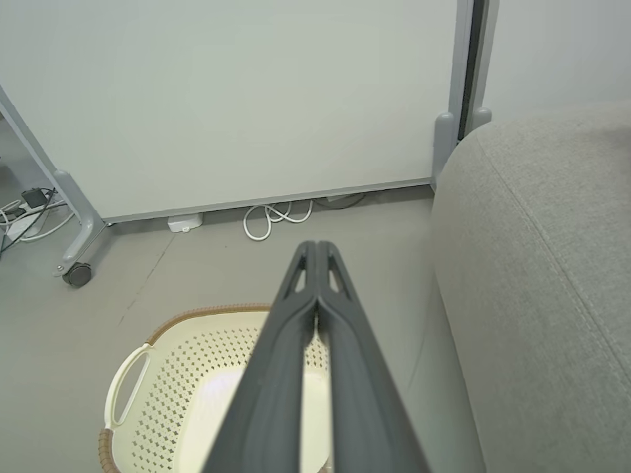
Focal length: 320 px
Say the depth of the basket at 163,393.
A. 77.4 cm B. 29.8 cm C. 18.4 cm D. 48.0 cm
D
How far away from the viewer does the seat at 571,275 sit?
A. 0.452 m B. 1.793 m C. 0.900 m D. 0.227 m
D
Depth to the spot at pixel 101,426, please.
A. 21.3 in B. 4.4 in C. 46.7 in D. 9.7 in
A
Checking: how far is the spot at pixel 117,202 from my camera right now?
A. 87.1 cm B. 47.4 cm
A
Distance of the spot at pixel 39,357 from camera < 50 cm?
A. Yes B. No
B
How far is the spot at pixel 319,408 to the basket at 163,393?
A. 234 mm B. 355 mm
A
